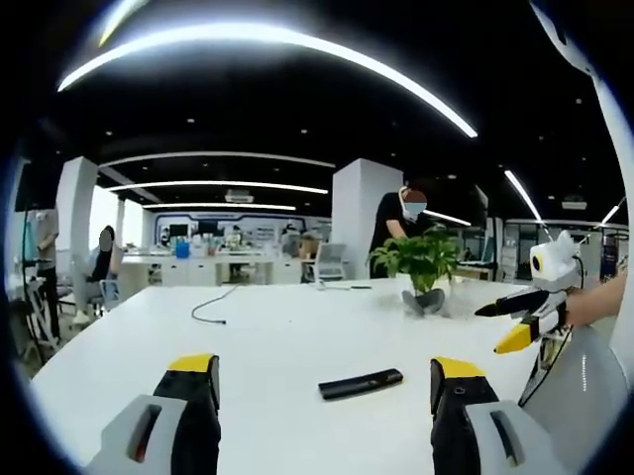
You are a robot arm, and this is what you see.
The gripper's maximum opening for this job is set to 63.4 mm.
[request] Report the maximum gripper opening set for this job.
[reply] 63.4 mm
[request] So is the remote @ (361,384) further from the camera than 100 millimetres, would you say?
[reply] Yes.
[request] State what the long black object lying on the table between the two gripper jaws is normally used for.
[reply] It is normally used to control a device such as a television from a distance.
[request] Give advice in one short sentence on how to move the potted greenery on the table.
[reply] Hold it by its base and keep it upright so the leaves are not crushed.
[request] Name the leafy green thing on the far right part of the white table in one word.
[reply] Plant
